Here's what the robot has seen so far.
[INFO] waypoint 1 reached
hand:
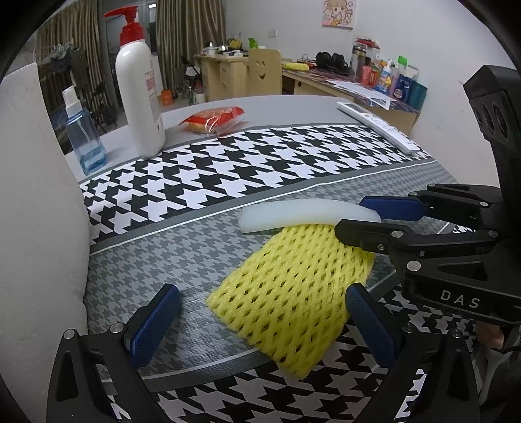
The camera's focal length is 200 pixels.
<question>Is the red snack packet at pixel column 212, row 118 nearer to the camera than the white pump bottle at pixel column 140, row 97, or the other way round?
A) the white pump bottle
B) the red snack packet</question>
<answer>A</answer>
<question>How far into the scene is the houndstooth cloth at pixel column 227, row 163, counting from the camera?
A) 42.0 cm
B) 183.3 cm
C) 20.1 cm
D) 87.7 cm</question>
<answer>C</answer>
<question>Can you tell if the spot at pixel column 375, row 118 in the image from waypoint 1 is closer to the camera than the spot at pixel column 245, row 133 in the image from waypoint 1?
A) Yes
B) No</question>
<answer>B</answer>
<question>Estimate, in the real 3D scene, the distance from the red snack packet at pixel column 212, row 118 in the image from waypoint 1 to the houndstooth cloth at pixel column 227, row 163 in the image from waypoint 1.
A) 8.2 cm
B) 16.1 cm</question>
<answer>A</answer>
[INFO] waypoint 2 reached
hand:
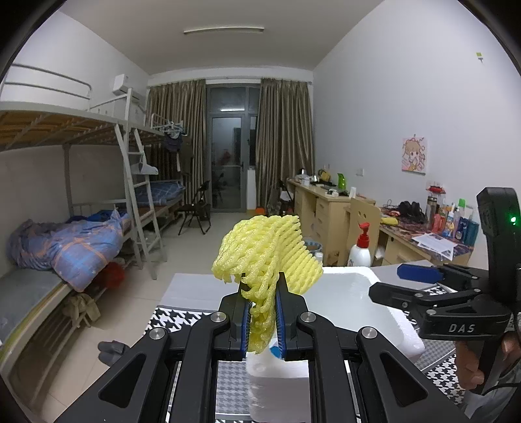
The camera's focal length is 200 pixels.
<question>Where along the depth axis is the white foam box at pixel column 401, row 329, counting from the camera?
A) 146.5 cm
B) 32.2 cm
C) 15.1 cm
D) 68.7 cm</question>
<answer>C</answer>
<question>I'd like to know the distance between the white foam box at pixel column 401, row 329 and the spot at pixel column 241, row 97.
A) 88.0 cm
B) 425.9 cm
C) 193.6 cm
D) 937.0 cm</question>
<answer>B</answer>
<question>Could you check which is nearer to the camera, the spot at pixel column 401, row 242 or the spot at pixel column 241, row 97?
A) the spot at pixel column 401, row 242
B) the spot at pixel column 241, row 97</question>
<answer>A</answer>
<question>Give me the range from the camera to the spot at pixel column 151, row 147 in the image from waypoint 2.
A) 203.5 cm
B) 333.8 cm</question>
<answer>B</answer>
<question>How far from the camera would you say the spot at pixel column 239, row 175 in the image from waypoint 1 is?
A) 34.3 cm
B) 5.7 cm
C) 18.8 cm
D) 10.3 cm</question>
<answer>C</answer>
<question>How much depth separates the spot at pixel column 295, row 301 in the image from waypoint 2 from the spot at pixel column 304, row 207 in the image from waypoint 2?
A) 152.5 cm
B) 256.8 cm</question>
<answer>B</answer>
